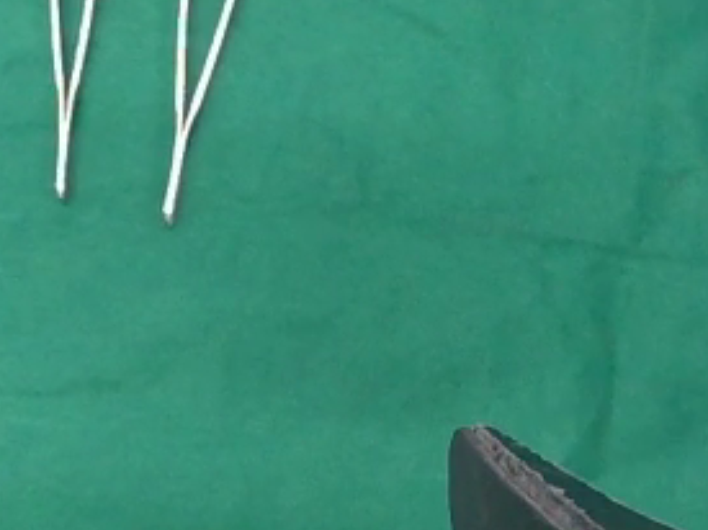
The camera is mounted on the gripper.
Prompt: How far would I have to move to get from the surface at <256, 230> to the surface at <701, 124> in a straight line, in centimetres?
Response: Around 15 centimetres.

Prompt: How far do you reckon the surface at <557, 37> is from the surface at <202, 322>, in centimetres?
Response: Around 15 centimetres.

Prompt: At what distance from the camera does the surface at <3, 83> appear, in centimetres?
Response: Around 32 centimetres.

Prompt: What is the depth value of the surface at <701, 124>, in centimetres?
Response: Around 34 centimetres.

